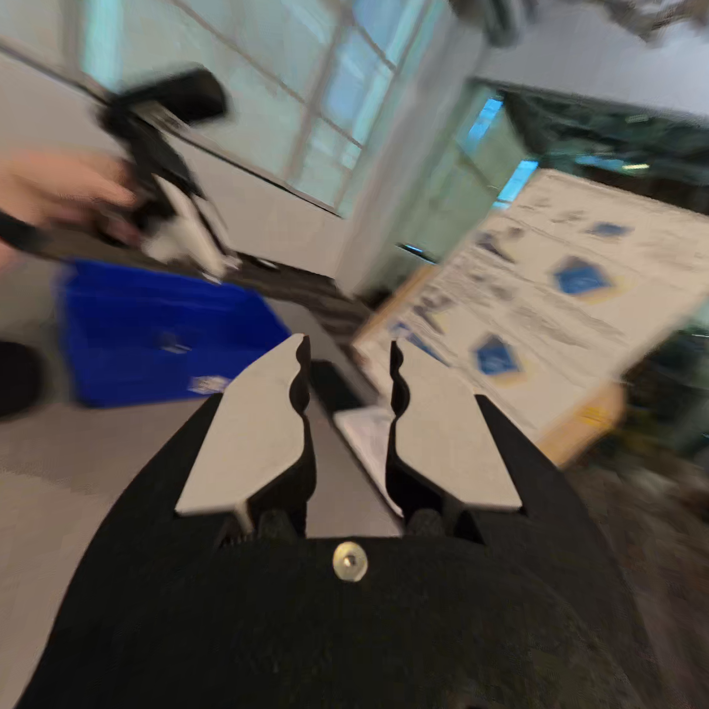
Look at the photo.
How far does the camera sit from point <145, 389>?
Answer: 39 centimetres
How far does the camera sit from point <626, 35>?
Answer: 202 centimetres
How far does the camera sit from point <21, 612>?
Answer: 23 centimetres
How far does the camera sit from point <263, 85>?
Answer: 234 centimetres
